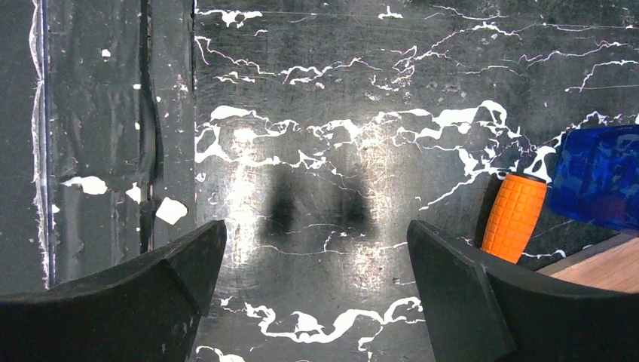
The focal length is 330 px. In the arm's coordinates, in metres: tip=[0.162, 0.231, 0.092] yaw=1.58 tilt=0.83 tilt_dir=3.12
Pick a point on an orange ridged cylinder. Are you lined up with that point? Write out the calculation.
Orange ridged cylinder: pixel (518, 204)
Going straight down, the gripper lands at: (312, 207)
Gap right in the image ≈ 0.130 m
Gap up in the image ≈ 0.003 m
Image right, in the arm's axes = (cos(yaw), sin(yaw)) = (cos(1.58), sin(1.58)) = (-0.009, 1.000)
Image up, in the arm's axes = (-sin(yaw), cos(yaw)) = (-1.000, -0.009)
Move = gap right × image right + gap up × image up = 0.130 × (-0.009, 1.000) + 0.003 × (-1.000, -0.009) = (-0.004, 0.130) m
Target = tip + move = (0.162, 0.231) + (-0.004, 0.130) = (0.158, 0.361) m
Distance to move = √((-0.004)² + 0.130²) = 0.130 m
Lined up (within 0.02 m)? 0.130 ≥ 0.02, so no
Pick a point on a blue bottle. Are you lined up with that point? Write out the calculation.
Blue bottle: pixel (593, 197)
Going straight down, the gripper lands at: (312, 207)
Gap right in the image ≈ 0.168 m
Gap up in the image ≈ 0.007 m
Image right, in the arm's axes = (cos(yaw), sin(yaw)) = (cos(1.58), sin(1.58)) = (-0.009, 1.000)
Image up, in the arm's axes = (-sin(yaw), cos(yaw)) = (-1.000, -0.009)
Move = gap right × image right + gap up × image up = 0.168 × (-0.009, 1.000) + 0.007 × (-1.000, -0.009) = (-0.009, 0.168) m
Target = tip + move = (0.162, 0.231) + (-0.009, 0.168) = (0.153, 0.399) m
Distance to move = √((-0.009)² + 0.168²) = 0.168 m
Lined up (within 0.02 m)? 0.168 ≥ 0.02, so no
